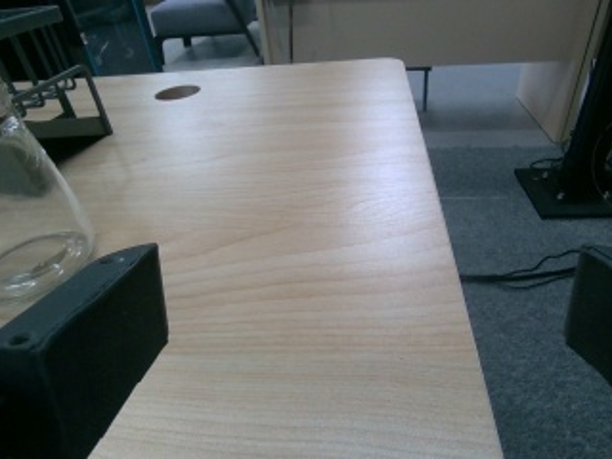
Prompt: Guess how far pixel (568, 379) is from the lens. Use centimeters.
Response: ~81.7 cm

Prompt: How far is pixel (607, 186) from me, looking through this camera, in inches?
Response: ~49.7 in

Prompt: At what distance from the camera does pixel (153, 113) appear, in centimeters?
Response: ~41.6 cm

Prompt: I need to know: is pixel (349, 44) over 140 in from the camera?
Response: Nope

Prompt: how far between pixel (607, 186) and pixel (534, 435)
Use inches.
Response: ~35.7 in

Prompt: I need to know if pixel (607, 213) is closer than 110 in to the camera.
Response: Yep

